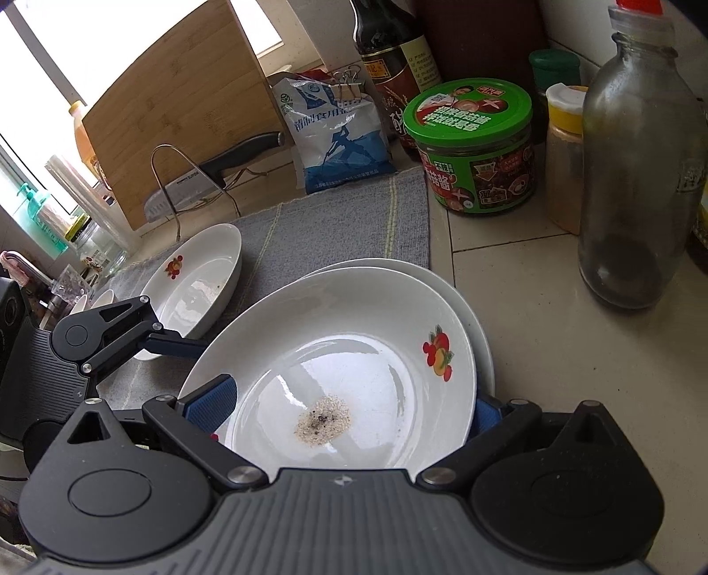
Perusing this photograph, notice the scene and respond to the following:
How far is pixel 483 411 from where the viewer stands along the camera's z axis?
9.7 centimetres

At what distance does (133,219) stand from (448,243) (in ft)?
1.730

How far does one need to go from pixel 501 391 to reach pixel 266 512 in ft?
0.495

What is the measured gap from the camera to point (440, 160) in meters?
0.212

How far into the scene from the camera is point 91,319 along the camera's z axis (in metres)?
0.184

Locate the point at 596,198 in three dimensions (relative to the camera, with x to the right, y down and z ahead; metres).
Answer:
(0.127, -0.052, 0.122)

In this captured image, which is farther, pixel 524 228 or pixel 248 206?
pixel 248 206

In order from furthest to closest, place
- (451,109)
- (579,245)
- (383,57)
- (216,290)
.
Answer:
1. (216,290)
2. (383,57)
3. (451,109)
4. (579,245)

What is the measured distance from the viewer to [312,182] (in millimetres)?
357

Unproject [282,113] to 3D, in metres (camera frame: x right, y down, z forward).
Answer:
(-0.073, -0.230, 0.349)

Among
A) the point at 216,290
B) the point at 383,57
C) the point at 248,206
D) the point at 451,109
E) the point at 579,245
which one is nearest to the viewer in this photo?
the point at 579,245

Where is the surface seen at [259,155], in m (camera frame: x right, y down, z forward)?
(-0.102, -0.182, 0.371)

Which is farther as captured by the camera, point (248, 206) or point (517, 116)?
point (248, 206)

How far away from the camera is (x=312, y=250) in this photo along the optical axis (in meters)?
0.303

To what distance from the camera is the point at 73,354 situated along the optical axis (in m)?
0.162

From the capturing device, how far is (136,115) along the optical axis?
37.2 centimetres

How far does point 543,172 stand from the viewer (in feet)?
0.735

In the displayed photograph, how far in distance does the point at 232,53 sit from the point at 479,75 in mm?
290

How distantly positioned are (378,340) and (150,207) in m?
0.473

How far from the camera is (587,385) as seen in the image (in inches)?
5.34

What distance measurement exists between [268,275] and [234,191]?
263 millimetres

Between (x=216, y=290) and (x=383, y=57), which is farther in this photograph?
(x=216, y=290)

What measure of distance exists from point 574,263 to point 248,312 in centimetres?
21.6
